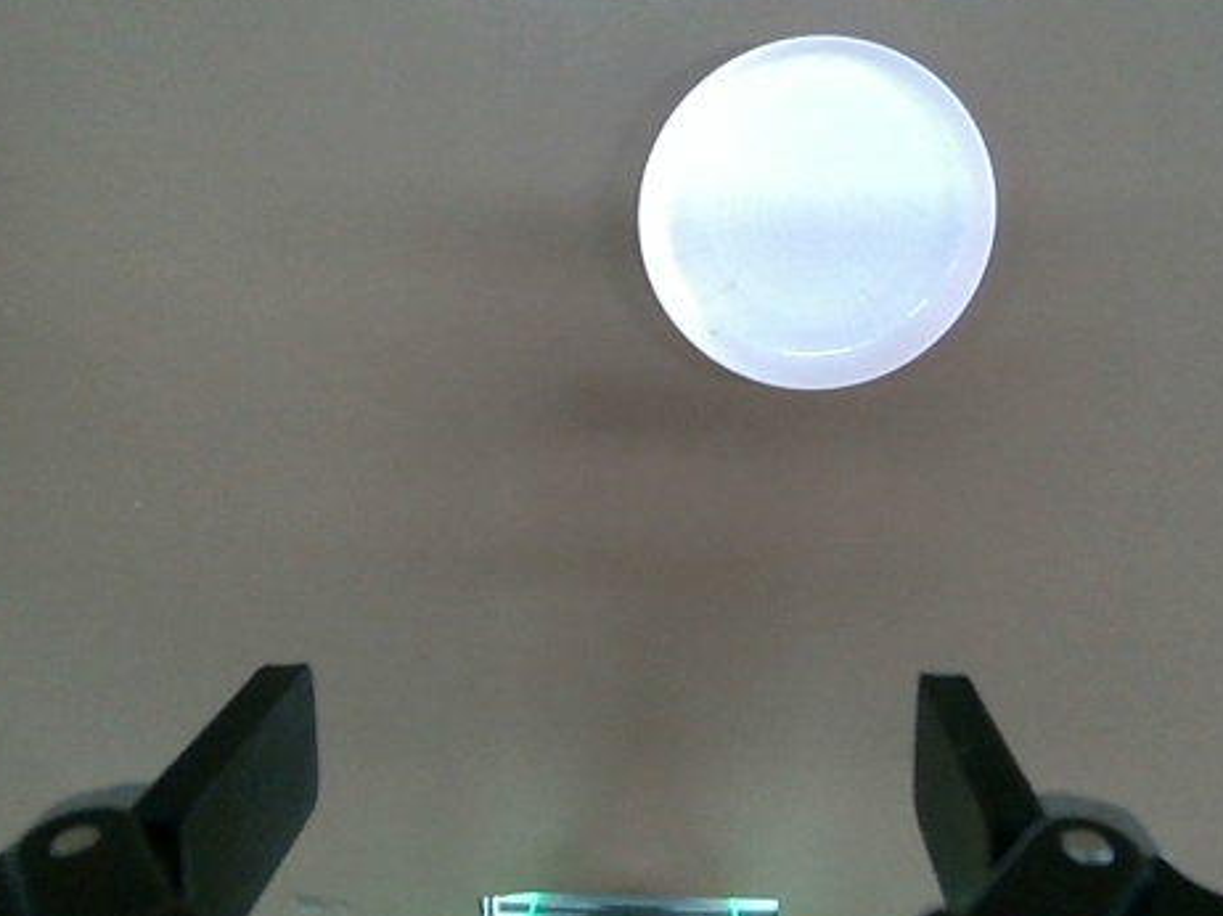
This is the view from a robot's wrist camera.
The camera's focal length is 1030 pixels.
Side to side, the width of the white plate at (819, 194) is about 19 cm.
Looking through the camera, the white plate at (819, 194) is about 54 cm away.
